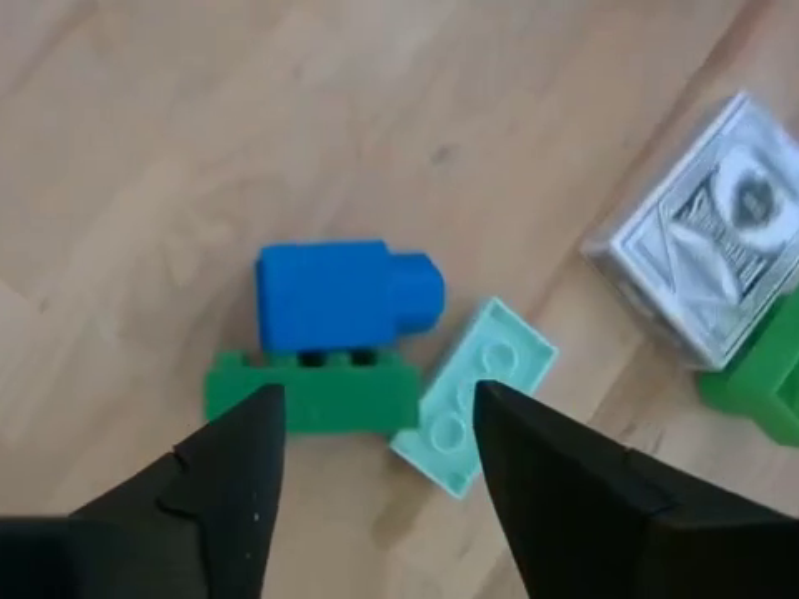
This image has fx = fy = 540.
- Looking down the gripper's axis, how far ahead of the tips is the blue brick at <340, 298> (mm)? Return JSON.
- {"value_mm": 55}
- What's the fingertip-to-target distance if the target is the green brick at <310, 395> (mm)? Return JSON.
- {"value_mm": 50}
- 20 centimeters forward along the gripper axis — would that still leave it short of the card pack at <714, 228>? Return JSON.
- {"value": false}
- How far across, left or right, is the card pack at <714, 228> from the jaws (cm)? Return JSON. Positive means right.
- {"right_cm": 13.9}
